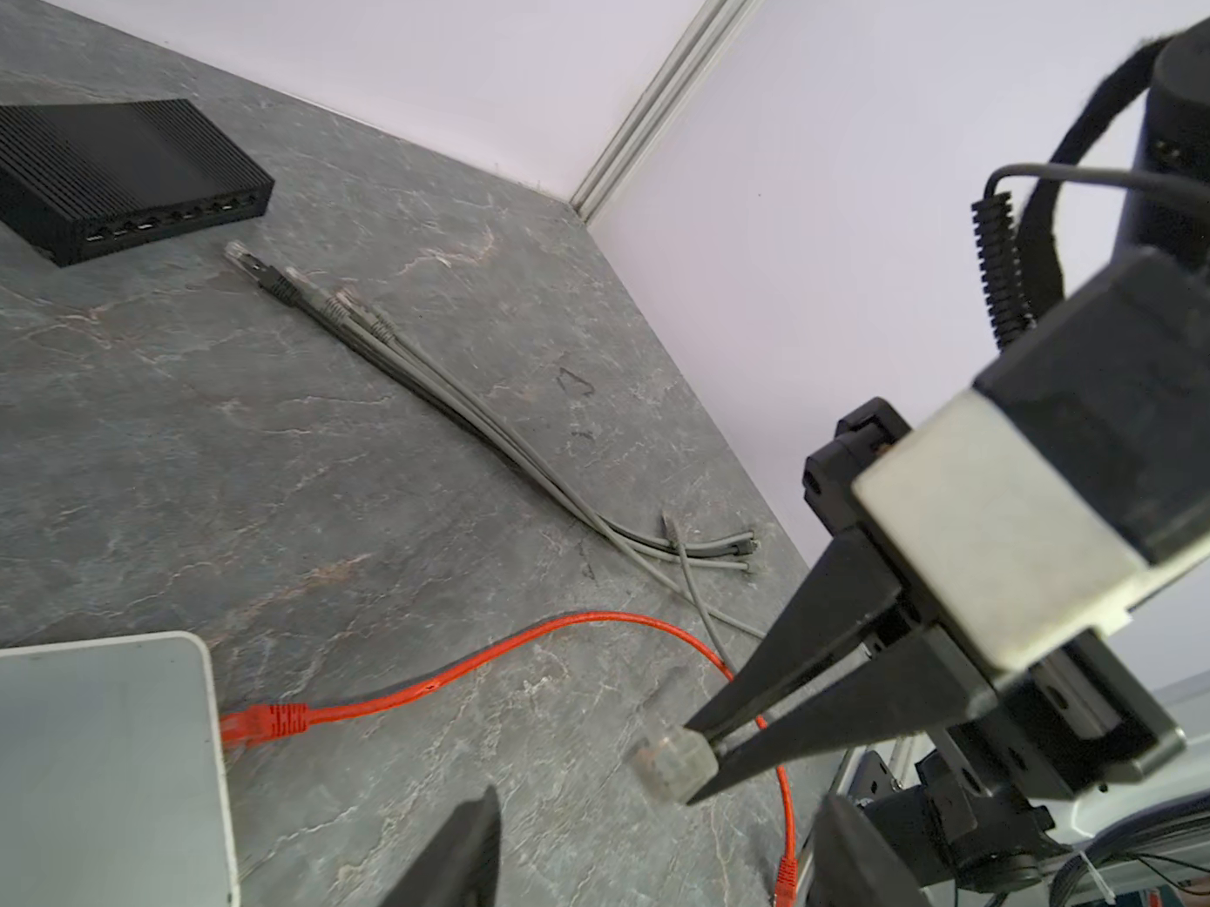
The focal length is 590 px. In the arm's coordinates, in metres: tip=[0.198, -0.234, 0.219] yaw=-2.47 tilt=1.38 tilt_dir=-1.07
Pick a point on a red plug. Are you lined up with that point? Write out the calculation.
Red plug: at (260, 722)
Going straight down, the gripper lands: below the image
Offset right in the image ~ -0.039 m
Offset up in the image ~ 0.087 m
Image right, in the arm's axes = (cos(yaw), sin(yaw)) = (cos(-2.47), sin(-2.47)) = (-0.783, -0.622)
Image up, in the arm's axes = (-sin(yaw), cos(yaw)) = (0.622, -0.783)
Move = offset right * image right + offset up * image up = -0.039 * (-0.783, -0.622) + 0.087 * (0.622, -0.783) = (0.085, -0.044) m
Target = tip + move = (0.198, -0.234) + (0.085, -0.044) = (0.283, -0.278) m
Distance to move = sqrt(0.085**2 + (-0.044)**2) = 0.096 m
Lined up (within 0.02 m)? 0.096 >= 0.02, so no
